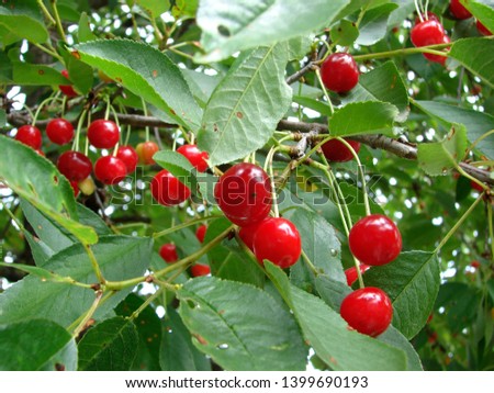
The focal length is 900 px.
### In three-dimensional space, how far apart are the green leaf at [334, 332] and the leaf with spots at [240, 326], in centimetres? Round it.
about 3 cm

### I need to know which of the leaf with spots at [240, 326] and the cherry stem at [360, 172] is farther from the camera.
the cherry stem

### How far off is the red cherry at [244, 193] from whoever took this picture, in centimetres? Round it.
about 30 cm

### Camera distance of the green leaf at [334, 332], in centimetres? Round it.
about 28 cm

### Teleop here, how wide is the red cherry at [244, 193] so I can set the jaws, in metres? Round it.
about 0.02 m

